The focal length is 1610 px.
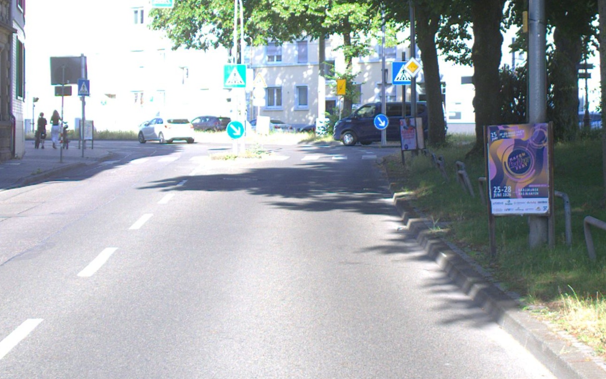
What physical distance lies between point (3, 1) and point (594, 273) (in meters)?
35.8

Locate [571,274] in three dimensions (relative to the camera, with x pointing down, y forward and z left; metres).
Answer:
(0.68, 13.10, -2.17)

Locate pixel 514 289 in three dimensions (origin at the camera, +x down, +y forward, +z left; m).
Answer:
(0.78, 12.77, -1.67)

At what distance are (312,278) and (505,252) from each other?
2.24 metres

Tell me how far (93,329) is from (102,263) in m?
4.49

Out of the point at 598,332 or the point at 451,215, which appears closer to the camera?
the point at 598,332

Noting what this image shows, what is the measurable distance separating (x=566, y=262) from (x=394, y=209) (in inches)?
449

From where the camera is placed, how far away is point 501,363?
992 centimetres

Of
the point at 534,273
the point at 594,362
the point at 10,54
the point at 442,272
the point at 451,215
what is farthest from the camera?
the point at 10,54

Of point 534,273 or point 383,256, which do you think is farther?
point 383,256

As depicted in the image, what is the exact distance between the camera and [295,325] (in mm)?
11364

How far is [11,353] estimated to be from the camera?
979cm

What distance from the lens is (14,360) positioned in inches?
374

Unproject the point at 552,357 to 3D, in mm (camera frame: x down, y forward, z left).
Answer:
(1022, 9919, -1527)

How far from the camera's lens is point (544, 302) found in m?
11.8

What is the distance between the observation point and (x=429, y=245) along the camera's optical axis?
715 inches

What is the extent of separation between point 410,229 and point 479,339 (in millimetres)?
9955

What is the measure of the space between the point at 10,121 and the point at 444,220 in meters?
28.6

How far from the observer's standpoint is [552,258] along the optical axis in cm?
1442

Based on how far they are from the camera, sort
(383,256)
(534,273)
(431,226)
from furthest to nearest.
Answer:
(431,226)
(383,256)
(534,273)

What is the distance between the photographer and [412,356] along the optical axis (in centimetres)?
1013

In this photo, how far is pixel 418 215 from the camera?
23265 millimetres

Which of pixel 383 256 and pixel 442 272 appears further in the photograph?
pixel 383 256
